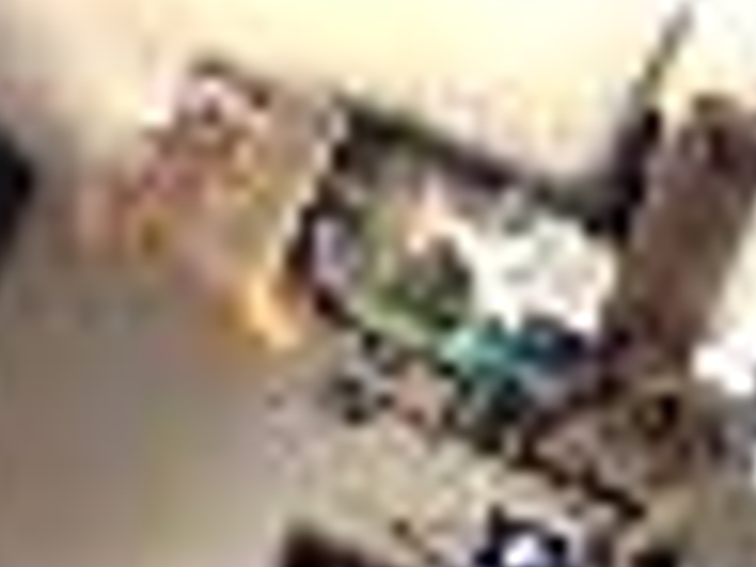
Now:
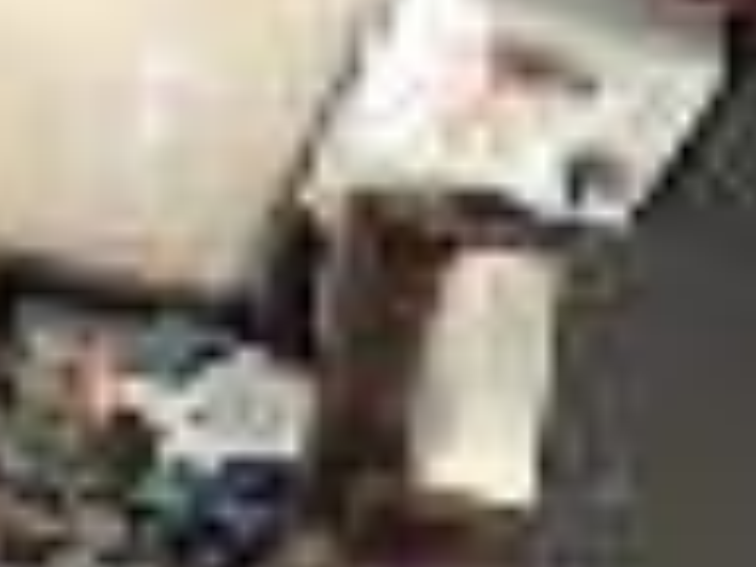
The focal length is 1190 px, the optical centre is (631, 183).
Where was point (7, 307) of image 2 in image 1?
[367, 147]
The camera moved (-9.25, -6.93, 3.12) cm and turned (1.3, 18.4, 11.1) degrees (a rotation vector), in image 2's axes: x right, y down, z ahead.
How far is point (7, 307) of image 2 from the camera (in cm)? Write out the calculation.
Match in image 1: (367, 147)
Lens distortion: too large to triangulate
Depth ≈ 233.8 cm
